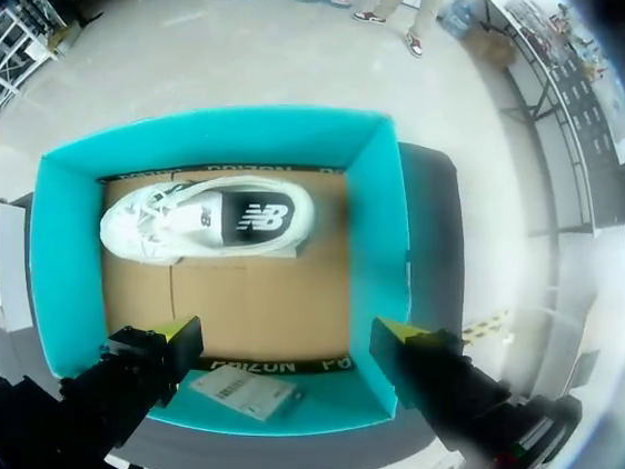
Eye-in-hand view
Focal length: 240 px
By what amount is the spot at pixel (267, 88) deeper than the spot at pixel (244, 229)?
4.9 inches
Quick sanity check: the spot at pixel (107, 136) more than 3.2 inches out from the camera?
yes
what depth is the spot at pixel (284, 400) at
8.0 inches
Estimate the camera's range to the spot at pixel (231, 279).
11.8 inches
